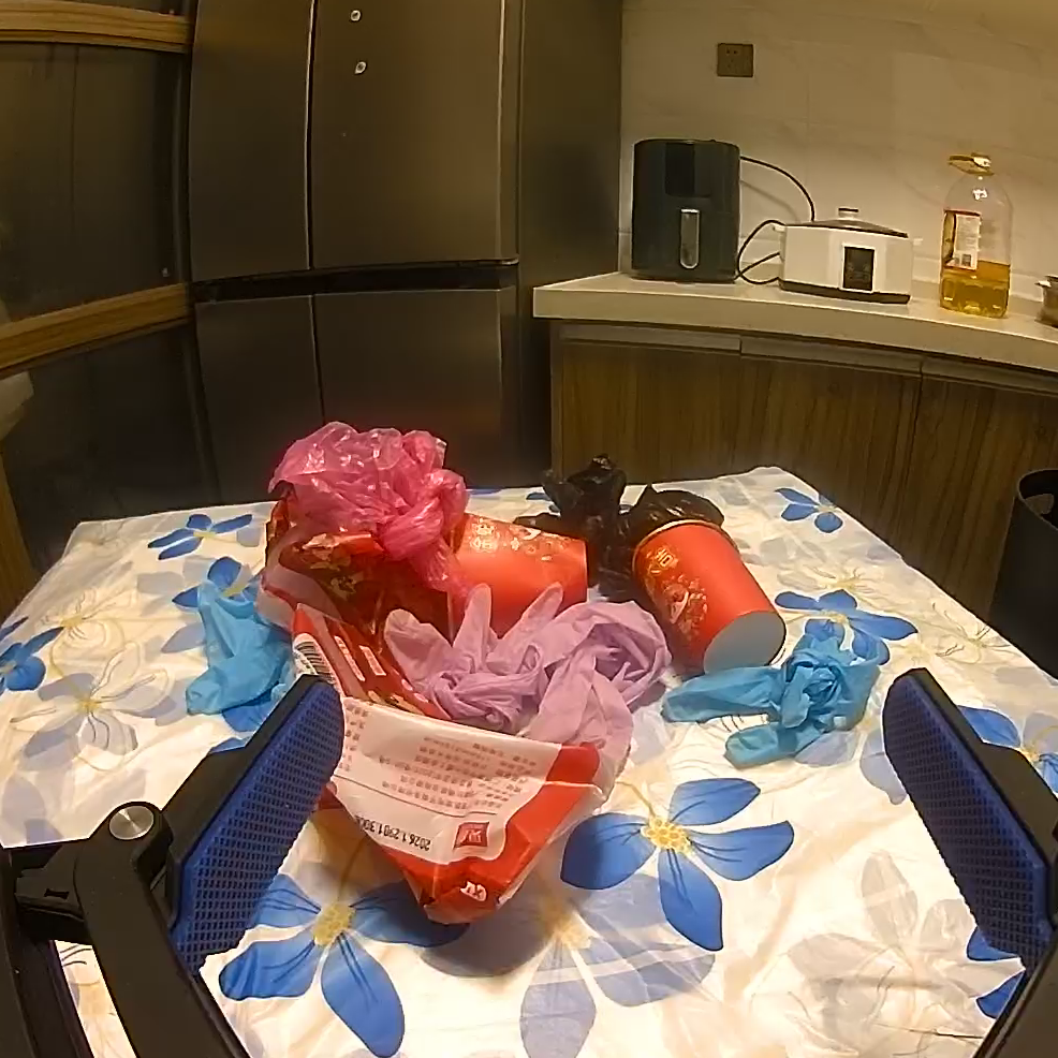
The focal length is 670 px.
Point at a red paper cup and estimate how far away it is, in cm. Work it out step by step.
Location: (688, 566)
Opposite edges: (667, 625), (749, 572)
Apparent size = √((749 - 667)² + (625 - 572)²) = 98 px
Real size ≈ 5.5 cm
Distance = focal length · real size / apparent size = 670 · 5.5 / 98 = 37.6 cm
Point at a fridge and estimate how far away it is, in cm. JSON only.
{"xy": [408, 42], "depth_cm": 81.6}
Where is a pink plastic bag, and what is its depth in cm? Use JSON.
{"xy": [384, 483], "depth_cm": 35.0}
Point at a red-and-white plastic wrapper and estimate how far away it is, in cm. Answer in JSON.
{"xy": [455, 803], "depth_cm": 21.3}
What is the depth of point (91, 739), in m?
0.263
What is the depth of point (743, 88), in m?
1.313
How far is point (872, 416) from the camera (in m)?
1.000
